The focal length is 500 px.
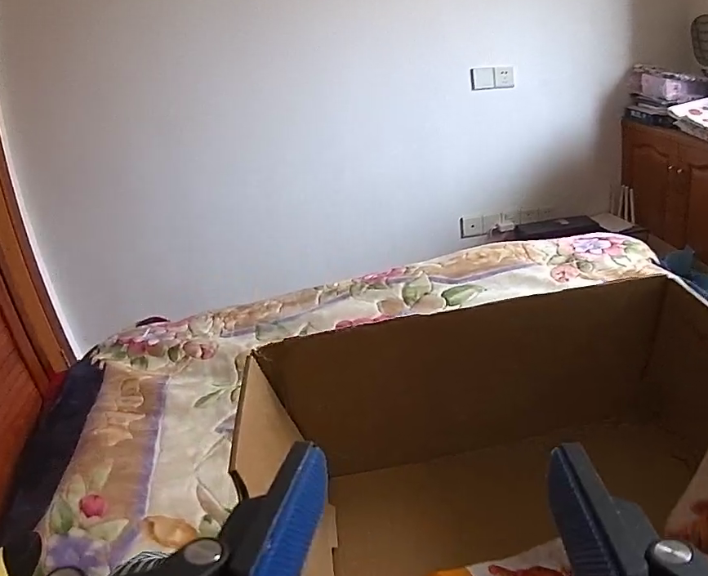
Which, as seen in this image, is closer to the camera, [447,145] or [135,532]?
[135,532]

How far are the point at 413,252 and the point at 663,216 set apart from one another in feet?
3.384

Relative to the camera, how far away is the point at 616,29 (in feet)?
5.467

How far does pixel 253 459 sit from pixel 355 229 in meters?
1.743

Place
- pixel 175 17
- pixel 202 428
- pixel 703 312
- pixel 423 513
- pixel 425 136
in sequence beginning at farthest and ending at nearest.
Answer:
pixel 425 136
pixel 175 17
pixel 202 428
pixel 423 513
pixel 703 312

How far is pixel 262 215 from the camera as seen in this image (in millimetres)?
1891

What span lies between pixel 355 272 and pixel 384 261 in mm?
123

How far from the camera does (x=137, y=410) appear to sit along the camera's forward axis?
0.863 m

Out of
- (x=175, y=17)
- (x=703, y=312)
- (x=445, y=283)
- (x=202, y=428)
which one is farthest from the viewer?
(x=175, y=17)

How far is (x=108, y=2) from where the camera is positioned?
1454 mm

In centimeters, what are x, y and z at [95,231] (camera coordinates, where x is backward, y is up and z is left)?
(-182.3, 23.6, 104.5)

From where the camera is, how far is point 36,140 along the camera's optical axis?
1.626 meters

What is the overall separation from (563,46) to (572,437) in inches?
72.54

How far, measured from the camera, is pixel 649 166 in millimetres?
1714

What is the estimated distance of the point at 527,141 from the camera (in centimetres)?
186.8

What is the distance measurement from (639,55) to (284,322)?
1.813 meters

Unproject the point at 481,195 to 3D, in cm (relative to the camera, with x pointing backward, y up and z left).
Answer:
(-194.9, 37.5, -50.2)

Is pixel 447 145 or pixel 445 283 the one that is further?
pixel 447 145

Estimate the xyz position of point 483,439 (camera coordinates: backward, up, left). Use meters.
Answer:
(-0.360, -0.115, -0.097)

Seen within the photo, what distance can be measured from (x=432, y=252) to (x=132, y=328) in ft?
4.059

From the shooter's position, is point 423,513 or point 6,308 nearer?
point 423,513

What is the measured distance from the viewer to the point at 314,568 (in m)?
0.265

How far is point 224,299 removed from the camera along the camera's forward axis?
79.57 inches
